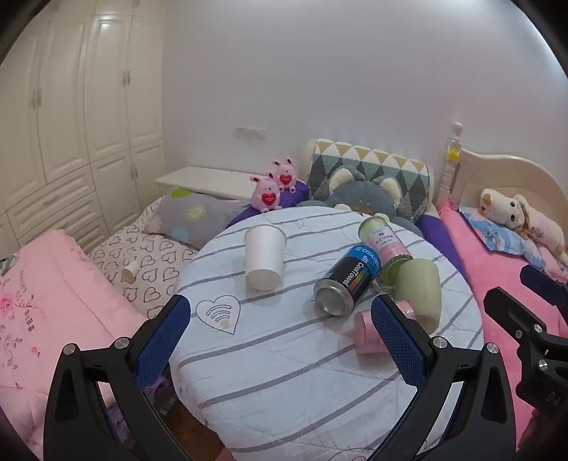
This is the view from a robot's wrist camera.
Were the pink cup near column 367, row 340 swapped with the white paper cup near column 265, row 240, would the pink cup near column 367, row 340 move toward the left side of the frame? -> yes
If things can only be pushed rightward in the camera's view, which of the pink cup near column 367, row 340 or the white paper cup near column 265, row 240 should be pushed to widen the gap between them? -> the pink cup
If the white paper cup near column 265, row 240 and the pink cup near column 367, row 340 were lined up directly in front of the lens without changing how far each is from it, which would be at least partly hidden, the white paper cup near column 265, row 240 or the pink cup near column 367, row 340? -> the white paper cup
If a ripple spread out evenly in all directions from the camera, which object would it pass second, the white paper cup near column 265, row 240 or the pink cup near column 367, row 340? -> the white paper cup
